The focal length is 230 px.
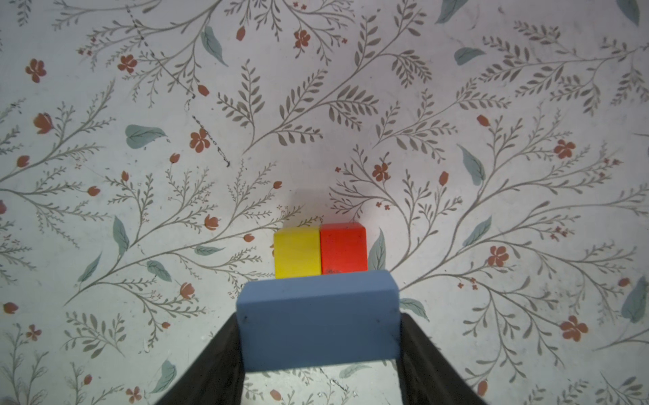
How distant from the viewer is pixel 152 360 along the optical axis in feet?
0.584

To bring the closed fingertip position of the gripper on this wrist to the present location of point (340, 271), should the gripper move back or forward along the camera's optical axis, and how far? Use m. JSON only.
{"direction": "forward", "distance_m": 0.049}

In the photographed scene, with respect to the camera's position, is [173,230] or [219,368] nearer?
[219,368]

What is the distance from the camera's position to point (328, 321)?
0.082 metres

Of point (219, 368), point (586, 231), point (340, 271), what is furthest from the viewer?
point (586, 231)

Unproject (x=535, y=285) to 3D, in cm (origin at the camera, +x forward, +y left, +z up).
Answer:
(17.1, -16.1, -6.3)

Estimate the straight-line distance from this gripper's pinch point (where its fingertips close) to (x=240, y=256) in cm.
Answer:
10.4

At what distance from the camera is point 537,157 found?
17.1 centimetres

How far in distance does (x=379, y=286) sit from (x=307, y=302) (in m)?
0.027

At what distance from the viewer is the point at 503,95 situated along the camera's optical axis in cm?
17.2

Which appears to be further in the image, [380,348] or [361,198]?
[361,198]

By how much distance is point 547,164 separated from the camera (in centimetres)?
17.1

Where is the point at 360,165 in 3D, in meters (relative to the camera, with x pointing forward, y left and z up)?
(0.174, -0.029, 0.022)

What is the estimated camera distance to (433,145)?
6.81 inches

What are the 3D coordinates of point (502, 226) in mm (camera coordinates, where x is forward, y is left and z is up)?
(172, -137, -21)

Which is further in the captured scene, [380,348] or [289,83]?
[289,83]

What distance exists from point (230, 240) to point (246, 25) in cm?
15.7

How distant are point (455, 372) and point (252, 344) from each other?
6.6 centimetres

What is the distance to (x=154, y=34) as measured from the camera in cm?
17.8

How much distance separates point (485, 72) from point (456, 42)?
0.030m

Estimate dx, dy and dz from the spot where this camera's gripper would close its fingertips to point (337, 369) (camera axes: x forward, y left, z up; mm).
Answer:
(80, -13, -74)

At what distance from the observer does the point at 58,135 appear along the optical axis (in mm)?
180

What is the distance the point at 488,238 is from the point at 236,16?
0.826 feet

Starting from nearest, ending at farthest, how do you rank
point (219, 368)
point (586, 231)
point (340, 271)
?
point (219, 368) < point (340, 271) < point (586, 231)

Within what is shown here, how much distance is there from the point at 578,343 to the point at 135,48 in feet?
1.318

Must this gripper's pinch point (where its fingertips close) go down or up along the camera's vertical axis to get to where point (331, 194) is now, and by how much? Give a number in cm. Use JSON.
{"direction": "up", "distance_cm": 5.2}

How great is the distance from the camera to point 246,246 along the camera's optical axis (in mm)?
176
